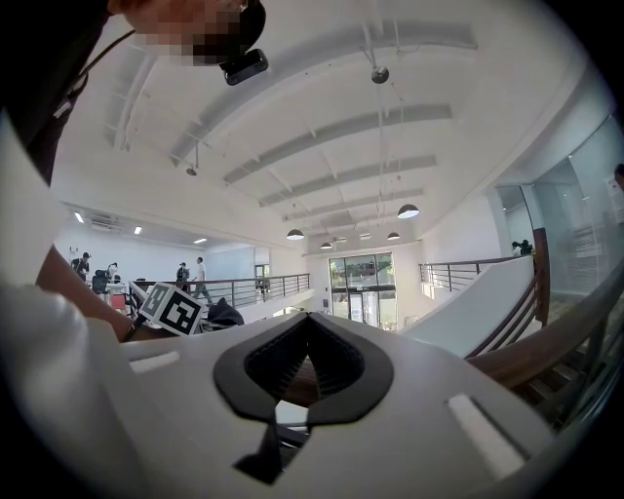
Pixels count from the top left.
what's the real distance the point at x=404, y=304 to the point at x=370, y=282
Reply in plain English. The point at x=370, y=282 lies at a distance from the point at x=404, y=304 of about 1.49 m.
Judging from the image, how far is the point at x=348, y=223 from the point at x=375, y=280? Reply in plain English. In the real scene, the point at x=348, y=223 and the point at x=375, y=280 are separated by 2.38 m, point to point.
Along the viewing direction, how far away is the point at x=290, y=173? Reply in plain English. As far as I can tell, the point at x=290, y=173 is 2.82 m from the camera.
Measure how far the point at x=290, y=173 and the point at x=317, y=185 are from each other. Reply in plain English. Between the point at x=290, y=173 and the point at x=317, y=185, the distance is 0.65 m.
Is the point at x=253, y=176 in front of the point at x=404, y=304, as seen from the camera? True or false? true
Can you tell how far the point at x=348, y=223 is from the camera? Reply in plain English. Relative to the camera, the point at x=348, y=223 sits at a depth of 4.99 m.
